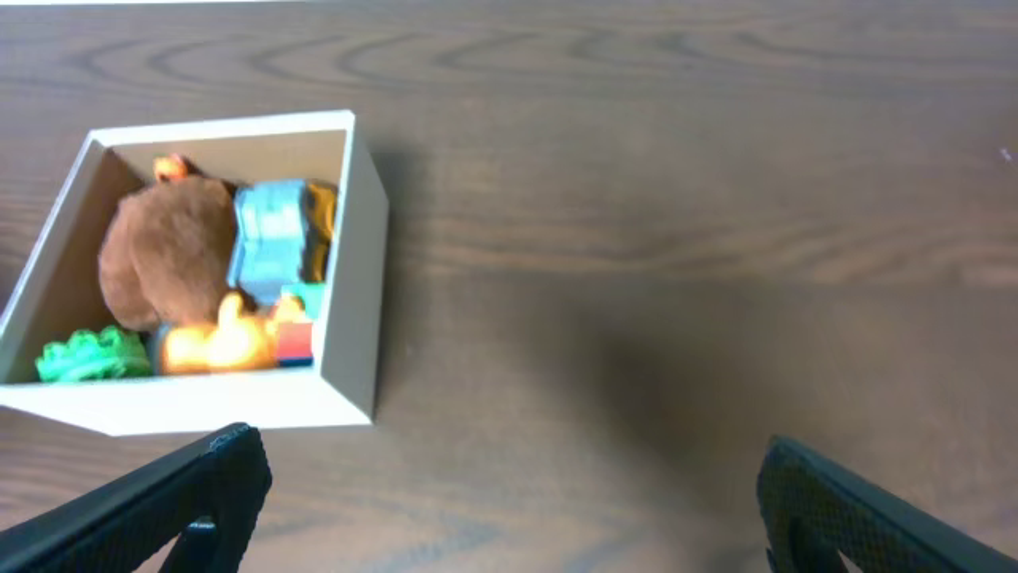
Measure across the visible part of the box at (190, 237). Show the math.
Actual size ≈ 20.4 cm
Endpoints: (185, 123), (199, 429)
Apparent size = √((199 - 185)² + (429 - 123)²) = 306 px
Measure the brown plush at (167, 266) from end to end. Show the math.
Actual size ≈ 9.4 cm
Endpoints: (167, 182), (167, 322)
Apparent size = 322 - 182 = 140 px
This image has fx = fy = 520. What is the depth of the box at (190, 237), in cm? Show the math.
Distance from the camera = focal length × actual size / apparent size = 520 × 20.4 / 306 = 34.7 cm
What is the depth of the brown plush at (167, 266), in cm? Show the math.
Distance from the camera = focal length × actual size / apparent size = 520 × 9.4 / 140 = 34.9 cm
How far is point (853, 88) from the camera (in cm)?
47.1
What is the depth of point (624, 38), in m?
0.52
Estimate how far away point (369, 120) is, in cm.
48.0
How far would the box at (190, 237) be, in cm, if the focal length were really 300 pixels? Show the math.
Distance from the camera = focal length × actual size / apparent size = 300 × 20.4 / 306 = 20.0 cm
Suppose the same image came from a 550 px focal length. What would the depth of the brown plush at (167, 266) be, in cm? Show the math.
Distance from the camera = focal length × actual size / apparent size = 550 × 9.4 / 140 = 36.9 cm
